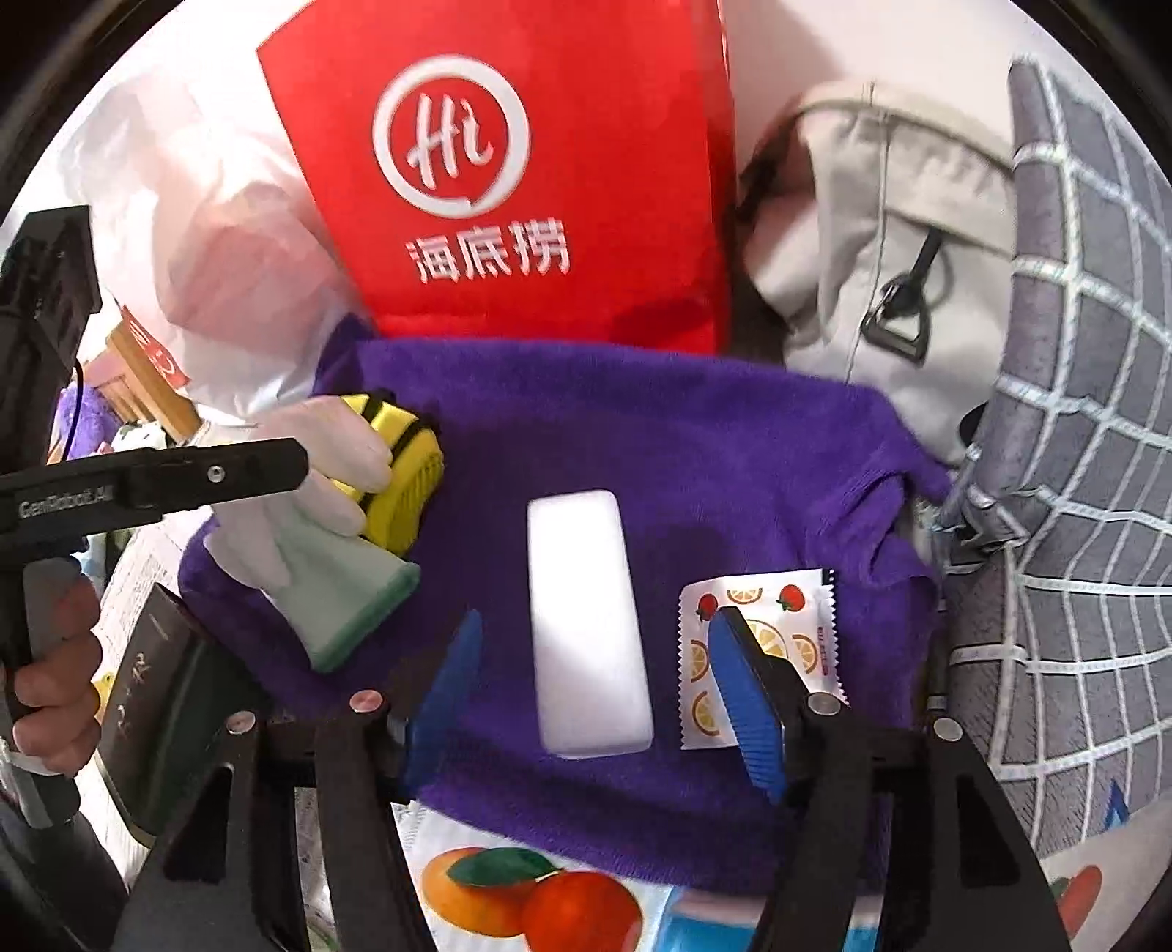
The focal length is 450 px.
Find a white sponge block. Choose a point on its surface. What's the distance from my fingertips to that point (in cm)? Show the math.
Where the fingertips would meet: at (599, 622), depth ≈ 12.9 cm
White sponge block: at (587, 649), depth ≈ 11.6 cm
Ahead = object depth - fingertip depth = 11.6 - 12.9 = -1.3 cm
Right of the fingertips ≈ -0.3 cm
Down from the fingertips ≈ 0.4 cm
Distance = √(ahead² + right² + down²) = √((-1.3)² + (-0.3)² + 0.4²) = 1.4 cm
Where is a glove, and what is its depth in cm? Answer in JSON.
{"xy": [294, 547], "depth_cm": 17.4}
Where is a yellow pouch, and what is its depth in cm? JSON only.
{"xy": [417, 458], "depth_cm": 20.1}
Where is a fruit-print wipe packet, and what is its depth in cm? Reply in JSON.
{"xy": [787, 609], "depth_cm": 15.2}
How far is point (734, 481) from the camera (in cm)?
19.5
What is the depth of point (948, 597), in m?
0.141
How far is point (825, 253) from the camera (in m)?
0.166
